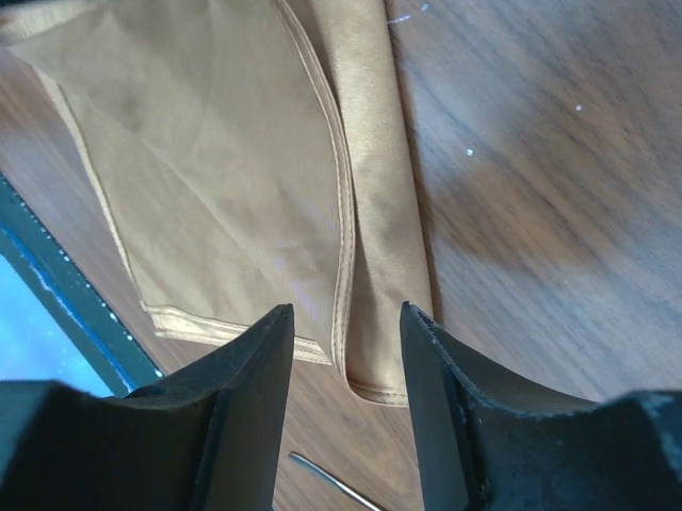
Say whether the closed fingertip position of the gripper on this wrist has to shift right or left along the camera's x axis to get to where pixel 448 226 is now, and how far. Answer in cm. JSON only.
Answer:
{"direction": "right", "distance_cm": 4.2}

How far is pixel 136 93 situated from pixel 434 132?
17.2 cm

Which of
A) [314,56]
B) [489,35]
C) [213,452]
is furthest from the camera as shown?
[314,56]

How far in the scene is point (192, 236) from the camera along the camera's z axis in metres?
0.264

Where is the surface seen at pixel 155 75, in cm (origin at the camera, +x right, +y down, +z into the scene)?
(-10.2, -9.8, 21.8)

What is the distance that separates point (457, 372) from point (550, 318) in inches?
3.96

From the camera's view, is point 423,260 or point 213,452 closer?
point 213,452

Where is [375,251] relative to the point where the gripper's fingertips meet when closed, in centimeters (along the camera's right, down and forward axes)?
(1.3, -2.2, 3.1)

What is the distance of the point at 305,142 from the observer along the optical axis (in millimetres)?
187

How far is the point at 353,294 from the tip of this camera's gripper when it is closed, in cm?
4.5

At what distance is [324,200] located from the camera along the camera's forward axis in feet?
0.631

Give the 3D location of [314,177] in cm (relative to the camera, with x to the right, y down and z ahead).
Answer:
(-1.6, -3.9, 19.1)

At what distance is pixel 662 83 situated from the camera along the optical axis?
12.0 centimetres

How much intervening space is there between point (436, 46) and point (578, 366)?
0.445ft

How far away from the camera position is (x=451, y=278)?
182 millimetres

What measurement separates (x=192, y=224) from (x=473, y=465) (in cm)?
23.4

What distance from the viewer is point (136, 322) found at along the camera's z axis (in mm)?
358

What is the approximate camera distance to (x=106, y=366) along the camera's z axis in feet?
1.378

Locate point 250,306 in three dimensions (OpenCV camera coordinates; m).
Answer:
(-0.062, 0.028, 0.263)

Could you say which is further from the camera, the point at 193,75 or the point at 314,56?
the point at 193,75

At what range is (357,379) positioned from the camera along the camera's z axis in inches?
8.36

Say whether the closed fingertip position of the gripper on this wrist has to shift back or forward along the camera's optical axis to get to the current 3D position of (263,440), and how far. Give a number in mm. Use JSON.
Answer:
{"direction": "back", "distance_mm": 51}

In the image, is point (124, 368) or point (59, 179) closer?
point (59, 179)

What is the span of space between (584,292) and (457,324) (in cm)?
5.5

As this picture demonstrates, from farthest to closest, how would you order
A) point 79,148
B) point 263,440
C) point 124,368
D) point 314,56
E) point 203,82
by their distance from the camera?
point 124,368 → point 79,148 → point 203,82 → point 314,56 → point 263,440

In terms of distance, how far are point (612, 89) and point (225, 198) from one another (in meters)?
0.182

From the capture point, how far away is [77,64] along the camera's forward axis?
0.242 metres
